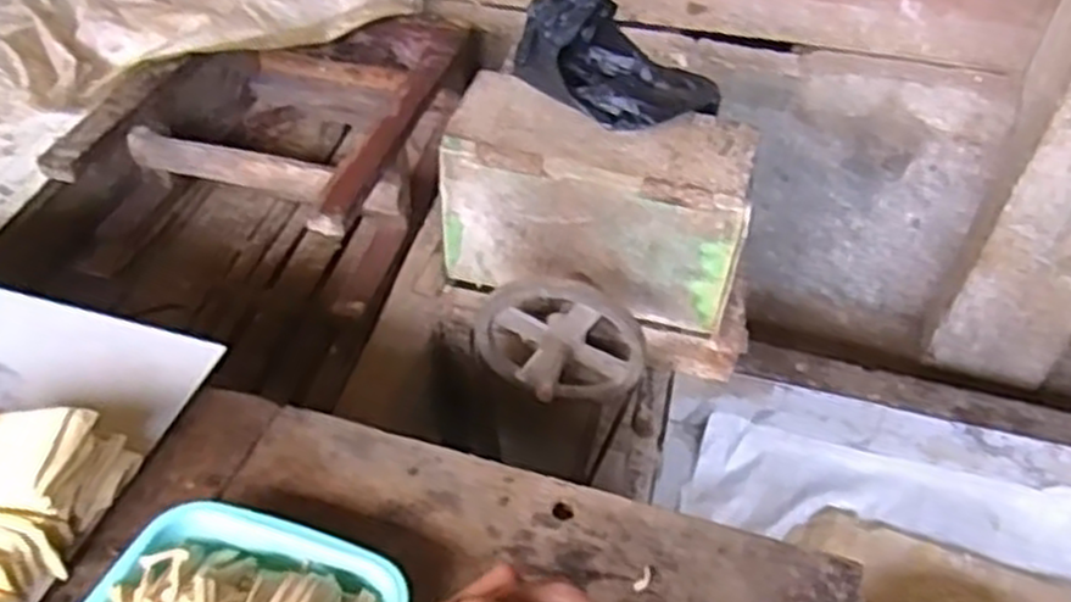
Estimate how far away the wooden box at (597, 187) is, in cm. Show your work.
Endpoints: (438, 170), (747, 235)
Actual size ≈ 38.2 cm
Size in pixels = √((747 − 438)² + (235 − 170)²) = 316 px
Focal length ≈ 940 px
Depth = focal length × actual size ÷ size in pixels = 940 × 38.2 ÷ 316 = 113.6 cm
